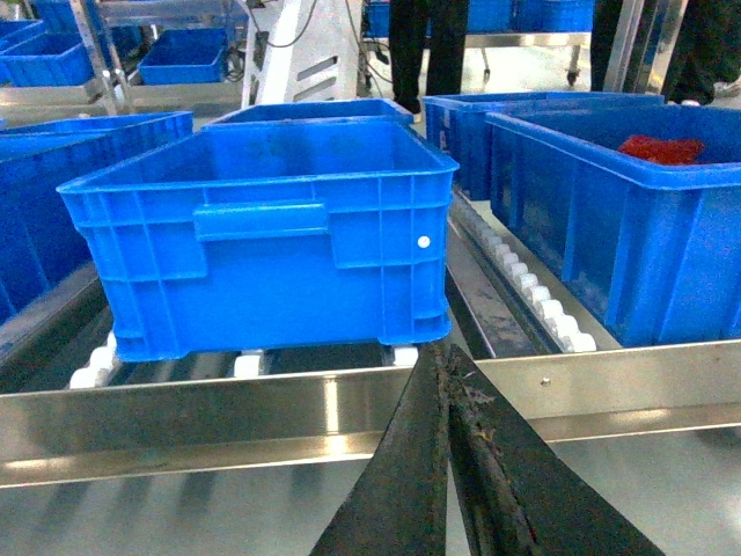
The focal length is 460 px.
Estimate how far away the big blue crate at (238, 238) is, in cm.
37.6
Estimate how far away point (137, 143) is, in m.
0.868
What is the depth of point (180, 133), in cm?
106.5
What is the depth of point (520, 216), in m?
0.683
